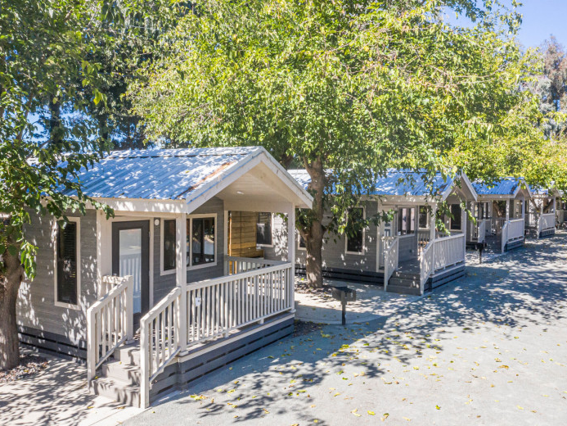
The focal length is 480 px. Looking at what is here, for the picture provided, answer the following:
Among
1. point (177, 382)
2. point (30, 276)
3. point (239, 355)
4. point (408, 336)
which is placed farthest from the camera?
point (408, 336)

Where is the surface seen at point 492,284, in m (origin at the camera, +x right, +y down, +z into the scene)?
(6.95, 2.38, 15.92)

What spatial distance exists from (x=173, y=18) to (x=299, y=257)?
914 cm

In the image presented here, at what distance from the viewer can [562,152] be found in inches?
1320

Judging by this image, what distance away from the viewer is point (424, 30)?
11641 millimetres

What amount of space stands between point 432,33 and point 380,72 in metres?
1.68

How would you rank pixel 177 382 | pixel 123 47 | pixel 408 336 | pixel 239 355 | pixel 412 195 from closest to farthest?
pixel 177 382, pixel 239 355, pixel 408 336, pixel 412 195, pixel 123 47

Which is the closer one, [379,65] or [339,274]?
[379,65]

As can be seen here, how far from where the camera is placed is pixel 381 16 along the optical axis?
10.5 metres

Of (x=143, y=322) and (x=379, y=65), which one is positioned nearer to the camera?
(x=143, y=322)

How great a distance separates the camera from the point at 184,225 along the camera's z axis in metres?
7.13

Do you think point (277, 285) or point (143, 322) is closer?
point (143, 322)

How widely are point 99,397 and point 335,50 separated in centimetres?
801

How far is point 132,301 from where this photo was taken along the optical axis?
7419 millimetres

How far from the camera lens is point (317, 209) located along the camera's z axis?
45.1 feet

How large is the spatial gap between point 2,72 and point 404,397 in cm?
763

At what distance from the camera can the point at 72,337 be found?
8241 millimetres

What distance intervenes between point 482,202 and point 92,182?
25127 millimetres

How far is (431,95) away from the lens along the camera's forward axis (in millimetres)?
10459

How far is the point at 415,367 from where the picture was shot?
26.8 ft

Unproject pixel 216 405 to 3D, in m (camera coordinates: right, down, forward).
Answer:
(-0.93, 2.66, 6.61)

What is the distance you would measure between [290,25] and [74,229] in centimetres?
677

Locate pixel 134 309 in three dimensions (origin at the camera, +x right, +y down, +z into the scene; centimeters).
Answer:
(-281, 182, 898)
